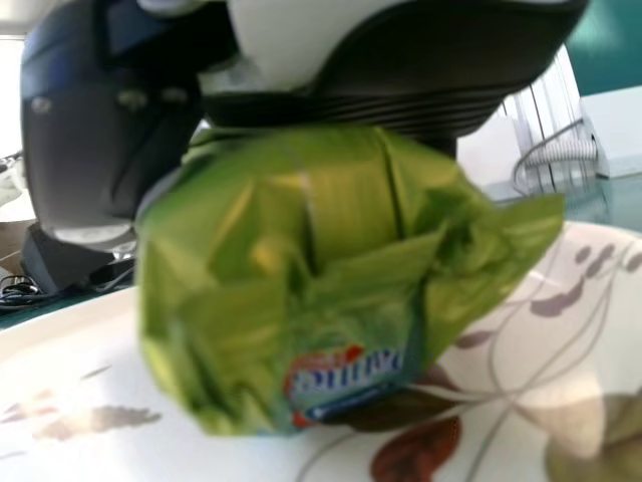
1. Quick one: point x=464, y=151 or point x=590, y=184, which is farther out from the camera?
point x=464, y=151
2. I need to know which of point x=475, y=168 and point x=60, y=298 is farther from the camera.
point x=60, y=298
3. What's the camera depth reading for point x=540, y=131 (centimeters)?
44.2 cm
